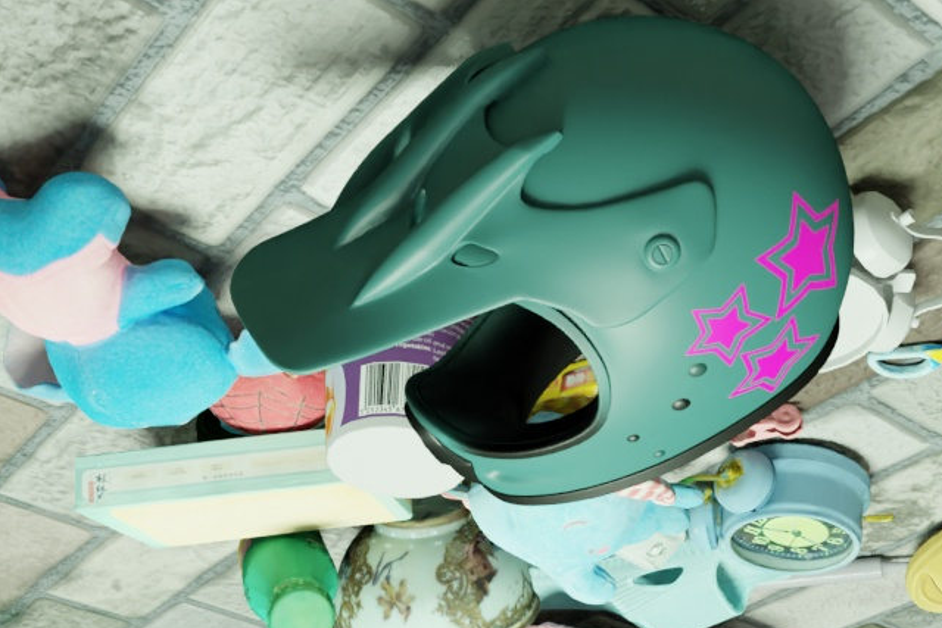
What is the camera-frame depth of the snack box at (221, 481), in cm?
92.0
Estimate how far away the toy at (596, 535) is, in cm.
92.6
